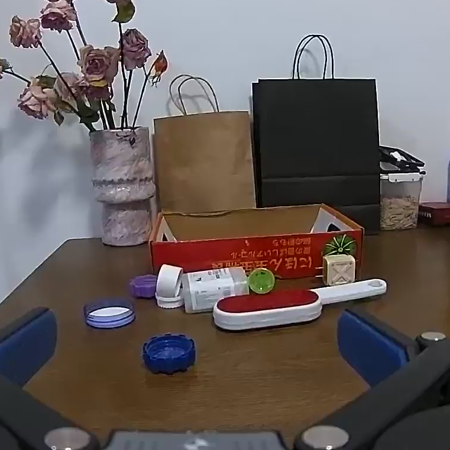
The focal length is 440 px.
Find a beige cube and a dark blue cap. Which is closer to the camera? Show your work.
Beige cube: pixel (336, 267), depth ≈ 61.9 cm
Dark blue cap: pixel (172, 353), depth ≈ 43.8 cm
Comparison: 43.8 < 61.9
Closer: dark blue cap
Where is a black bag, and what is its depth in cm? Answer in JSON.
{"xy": [313, 128], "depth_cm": 87.8}
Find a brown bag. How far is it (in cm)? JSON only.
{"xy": [201, 152], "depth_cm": 93.4}
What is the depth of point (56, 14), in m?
0.698
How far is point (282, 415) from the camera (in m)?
0.344
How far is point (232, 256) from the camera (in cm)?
66.3
